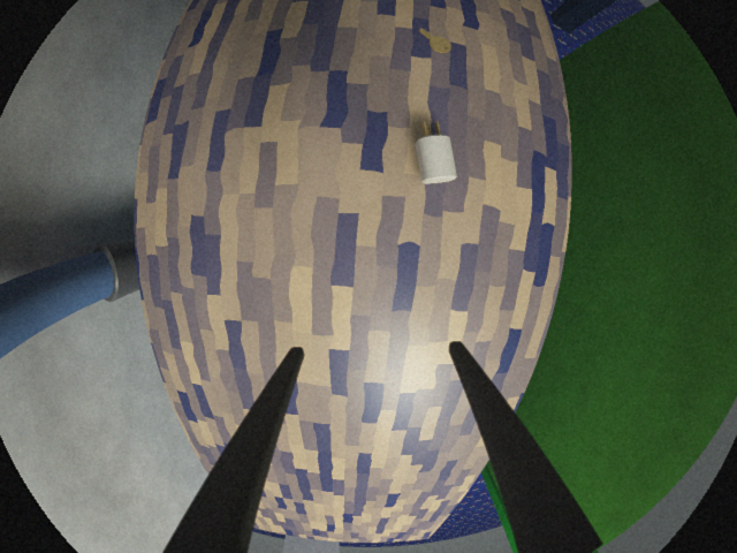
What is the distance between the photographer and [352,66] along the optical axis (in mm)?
198

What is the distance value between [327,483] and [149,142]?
60.8 centimetres

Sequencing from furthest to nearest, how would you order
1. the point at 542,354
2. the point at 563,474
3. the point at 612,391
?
the point at 542,354
the point at 563,474
the point at 612,391

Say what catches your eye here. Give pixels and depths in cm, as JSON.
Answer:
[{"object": "key", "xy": [437, 42], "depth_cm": 18.7}, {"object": "plug", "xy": [435, 157], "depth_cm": 19.3}]

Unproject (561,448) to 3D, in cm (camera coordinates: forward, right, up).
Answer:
(41.9, 52.7, -47.1)

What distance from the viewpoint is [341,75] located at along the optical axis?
0.659ft

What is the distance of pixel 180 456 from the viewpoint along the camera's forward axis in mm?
398

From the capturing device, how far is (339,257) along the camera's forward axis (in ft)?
0.810

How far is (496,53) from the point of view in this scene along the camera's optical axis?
190mm

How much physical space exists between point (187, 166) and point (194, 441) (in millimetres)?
473

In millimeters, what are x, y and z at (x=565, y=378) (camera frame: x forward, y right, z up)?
(489, 538, -277)

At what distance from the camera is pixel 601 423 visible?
32.1 cm

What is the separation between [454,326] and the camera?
268mm

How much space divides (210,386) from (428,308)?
319 mm

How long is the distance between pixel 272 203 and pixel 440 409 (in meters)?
0.328

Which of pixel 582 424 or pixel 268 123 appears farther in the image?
pixel 582 424

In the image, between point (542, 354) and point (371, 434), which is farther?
point (542, 354)

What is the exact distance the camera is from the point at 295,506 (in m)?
0.371
